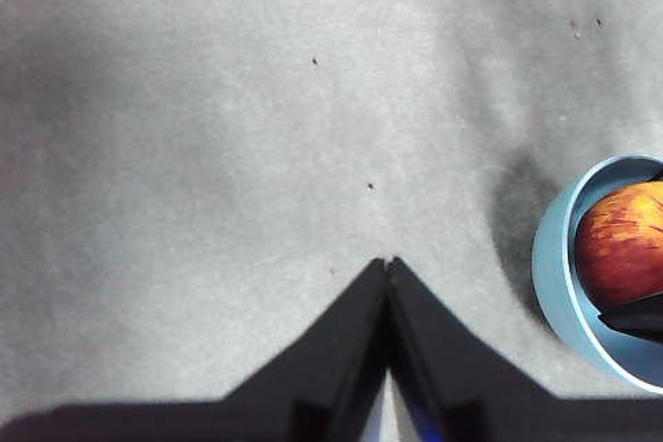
Prompt: The bowl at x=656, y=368 vs. the apple — which is nearer the gripper?
[A] the bowl
[B] the apple
Response: [B]

